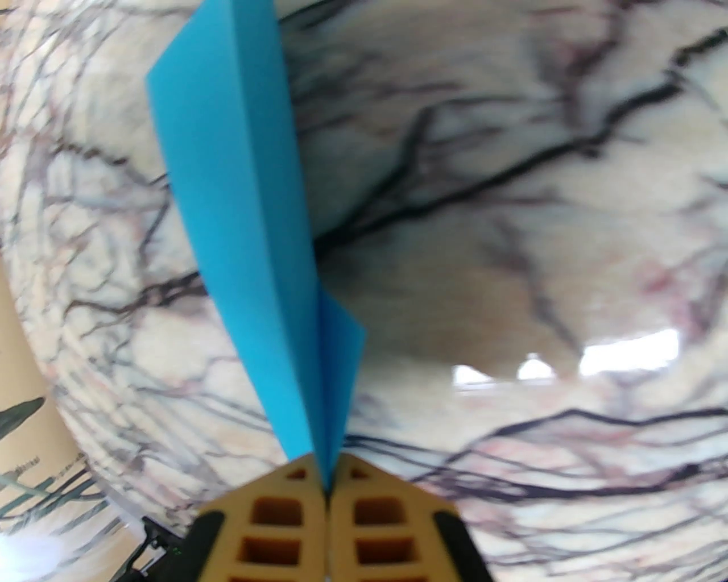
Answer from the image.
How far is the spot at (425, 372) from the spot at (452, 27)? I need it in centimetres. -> 10.2 cm
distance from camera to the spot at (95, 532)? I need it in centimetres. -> 47.1 cm
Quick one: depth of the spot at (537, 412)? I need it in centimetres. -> 9.9 cm
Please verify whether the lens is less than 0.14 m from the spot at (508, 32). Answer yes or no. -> yes
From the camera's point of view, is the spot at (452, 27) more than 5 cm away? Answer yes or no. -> yes
